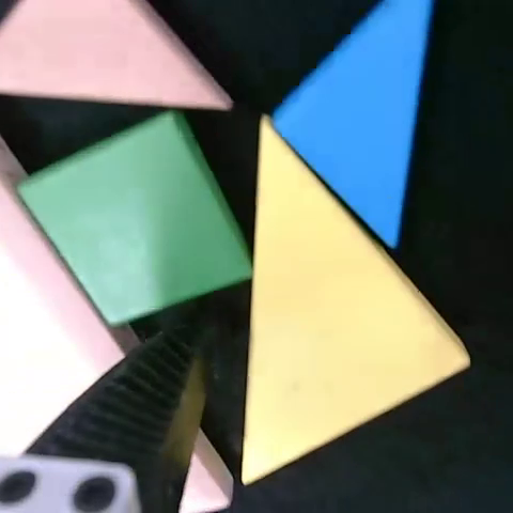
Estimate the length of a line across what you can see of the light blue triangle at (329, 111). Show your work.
Actual span ≈ 2.4 cm
Opposite edges: (281, 104), (415, 124)
Span in pixels = sqrt((415 - 281)^2 + (124 - 104)^2) = 135 px
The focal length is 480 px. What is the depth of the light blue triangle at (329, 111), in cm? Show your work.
Distance = focal length * actual span / span in pixels = 480 * 2.4 / 135 = 8.5 cm
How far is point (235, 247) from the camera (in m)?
0.099
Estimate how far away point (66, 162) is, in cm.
9.3
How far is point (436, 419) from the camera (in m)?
0.128
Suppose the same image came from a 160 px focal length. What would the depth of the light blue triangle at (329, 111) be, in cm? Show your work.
Distance = focal length * actual span / span in pixels = 160 * 2.4 / 135 = 2.8 cm
